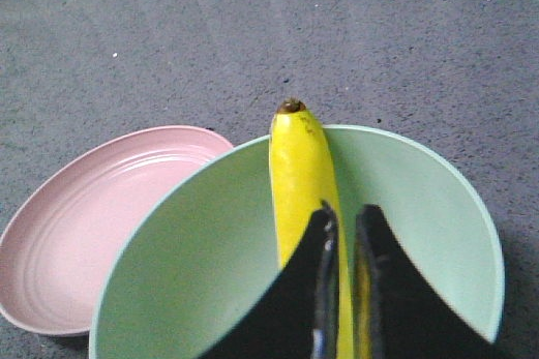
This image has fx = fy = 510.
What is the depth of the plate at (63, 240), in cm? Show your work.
True size ≈ 19.3 cm
Edge pixels: (12, 322), (165, 126)
Size in pixels = √((165 − 12)² + (322 − 126)²) = 249 px
Distance from the camera = focal length × true size / size in pixels = 510 × 19.3 / 249 = 39.5 cm
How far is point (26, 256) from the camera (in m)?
0.40
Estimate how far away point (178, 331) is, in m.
0.28
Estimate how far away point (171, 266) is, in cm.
29.5
